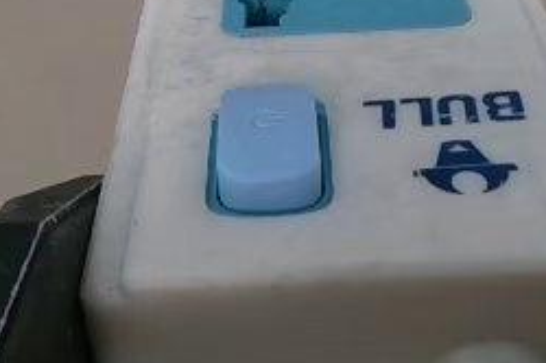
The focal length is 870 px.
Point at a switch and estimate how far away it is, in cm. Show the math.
Location: (269, 167)
Edge pixels: (215, 149), (319, 149)
Span in the image = 319 - 215 = 104 px
Actual span ≈ 1.0 cm
Depth = focal length · actual span / span in the image = 870 · 1.0 / 104 = 8.4 cm
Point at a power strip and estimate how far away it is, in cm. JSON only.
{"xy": [372, 217], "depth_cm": 8.0}
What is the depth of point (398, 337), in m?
0.078
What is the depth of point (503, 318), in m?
0.077
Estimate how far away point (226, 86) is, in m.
0.100
